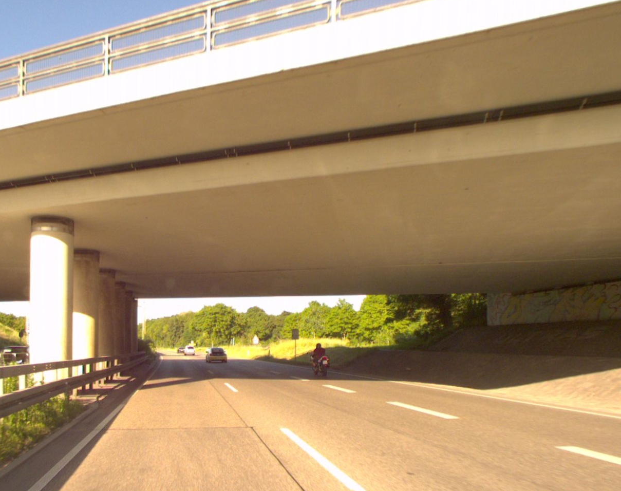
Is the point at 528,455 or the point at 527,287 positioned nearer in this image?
the point at 528,455

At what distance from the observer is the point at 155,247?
61.5 feet

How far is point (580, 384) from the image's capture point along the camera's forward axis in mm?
18733

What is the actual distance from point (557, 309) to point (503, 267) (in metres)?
8.87

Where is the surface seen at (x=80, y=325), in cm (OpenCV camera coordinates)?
(-904, 294, 1813)

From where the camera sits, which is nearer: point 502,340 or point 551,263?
point 551,263

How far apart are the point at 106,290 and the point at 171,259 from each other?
5001 millimetres

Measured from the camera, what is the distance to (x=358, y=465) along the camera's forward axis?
6298 mm

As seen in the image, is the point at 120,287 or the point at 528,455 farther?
the point at 120,287

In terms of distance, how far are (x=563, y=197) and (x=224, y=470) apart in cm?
1155

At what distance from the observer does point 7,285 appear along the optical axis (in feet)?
97.1

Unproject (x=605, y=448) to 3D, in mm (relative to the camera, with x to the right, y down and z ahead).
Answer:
(4025, 2887, 7982)

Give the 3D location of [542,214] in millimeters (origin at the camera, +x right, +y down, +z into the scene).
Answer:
(5908, -640, 15987)

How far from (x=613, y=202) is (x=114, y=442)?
44.0 feet

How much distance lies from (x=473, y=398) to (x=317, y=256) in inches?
343

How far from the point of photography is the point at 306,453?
687 cm

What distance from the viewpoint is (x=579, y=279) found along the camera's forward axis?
29857mm

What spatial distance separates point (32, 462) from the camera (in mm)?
5652

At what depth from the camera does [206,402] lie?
13231 millimetres

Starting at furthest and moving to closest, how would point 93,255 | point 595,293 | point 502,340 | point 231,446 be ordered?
point 502,340 > point 595,293 > point 93,255 > point 231,446

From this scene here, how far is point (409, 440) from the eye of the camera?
8.10 m

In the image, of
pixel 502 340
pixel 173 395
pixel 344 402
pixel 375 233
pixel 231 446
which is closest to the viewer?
pixel 231 446

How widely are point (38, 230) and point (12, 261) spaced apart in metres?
9.24
